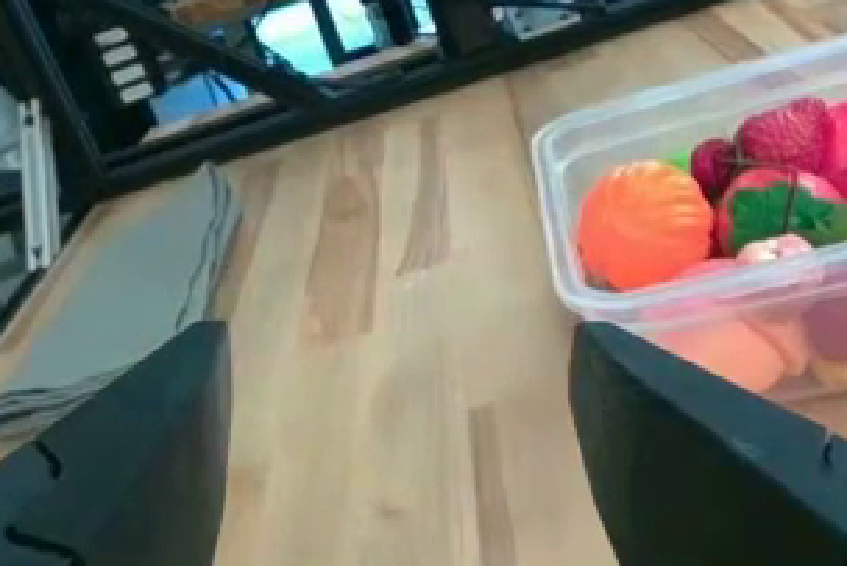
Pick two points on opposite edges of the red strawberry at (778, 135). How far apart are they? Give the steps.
Actual span ≈ 3.6 cm
Endpoints: (736, 135), (831, 135)
Apparent span = 831 - 736 = 95 px
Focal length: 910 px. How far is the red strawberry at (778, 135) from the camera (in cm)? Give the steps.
Distance from the camera = focal length × actual span / apparent span = 910 × 3.6 / 95 = 34.5 cm
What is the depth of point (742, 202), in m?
0.336
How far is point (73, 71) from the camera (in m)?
0.844
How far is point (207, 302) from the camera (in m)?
0.535
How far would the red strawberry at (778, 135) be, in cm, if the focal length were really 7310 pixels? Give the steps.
Distance from the camera = focal length × actual span / apparent span = 7310 × 3.6 / 95 = 277.0 cm
